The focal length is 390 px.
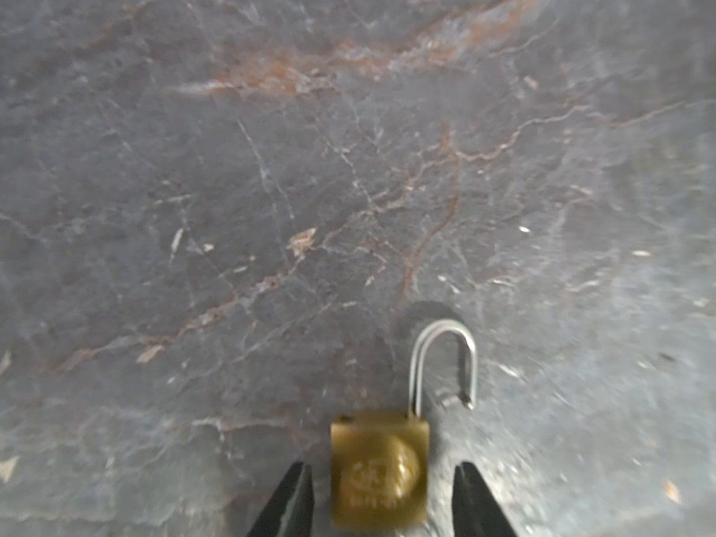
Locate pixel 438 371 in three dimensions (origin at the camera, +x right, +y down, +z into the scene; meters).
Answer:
(0.023, 0.027, 0.106)

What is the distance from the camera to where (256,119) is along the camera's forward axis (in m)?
0.101

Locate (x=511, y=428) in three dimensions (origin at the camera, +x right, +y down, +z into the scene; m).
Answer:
(0.044, 0.043, 0.108)

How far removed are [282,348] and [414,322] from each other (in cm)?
3.6

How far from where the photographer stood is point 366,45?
10.2 cm

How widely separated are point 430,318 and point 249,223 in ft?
0.175

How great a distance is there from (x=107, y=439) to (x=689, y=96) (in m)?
0.183

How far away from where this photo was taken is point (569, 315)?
0.108m

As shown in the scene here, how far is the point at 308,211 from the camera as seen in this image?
103 mm

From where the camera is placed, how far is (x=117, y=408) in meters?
0.101

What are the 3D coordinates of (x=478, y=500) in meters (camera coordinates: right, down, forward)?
(0.025, 0.044, 0.078)

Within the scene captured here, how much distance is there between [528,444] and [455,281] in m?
0.049

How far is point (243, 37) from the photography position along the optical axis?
0.100 meters

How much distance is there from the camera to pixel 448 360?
0.106 meters

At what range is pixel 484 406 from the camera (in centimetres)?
10.8

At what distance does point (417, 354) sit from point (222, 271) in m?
0.056

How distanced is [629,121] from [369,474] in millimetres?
116

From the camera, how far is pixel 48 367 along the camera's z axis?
100mm
